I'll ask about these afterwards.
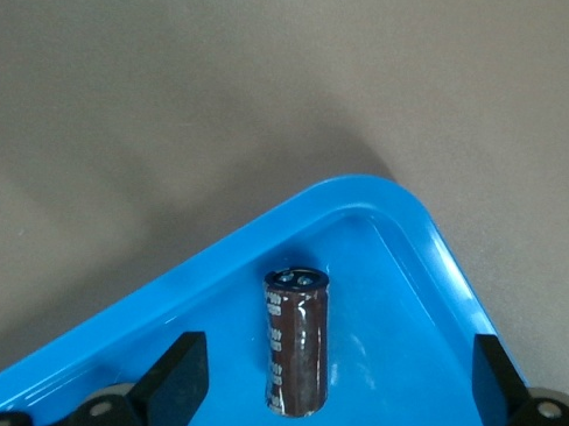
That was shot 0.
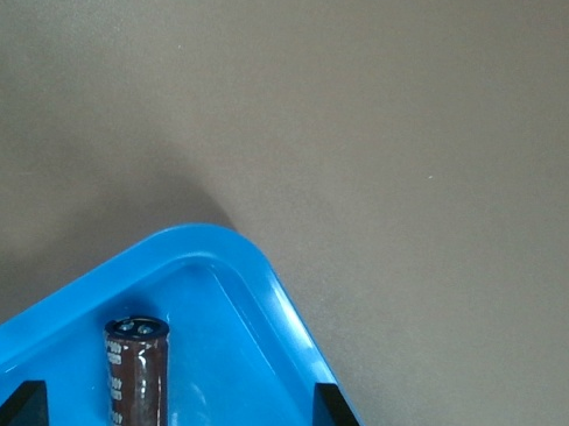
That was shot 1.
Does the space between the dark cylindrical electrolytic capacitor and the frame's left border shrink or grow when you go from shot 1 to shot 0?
Grow.
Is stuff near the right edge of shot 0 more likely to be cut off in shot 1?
No.
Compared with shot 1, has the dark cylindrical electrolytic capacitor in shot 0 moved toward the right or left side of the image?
Right.
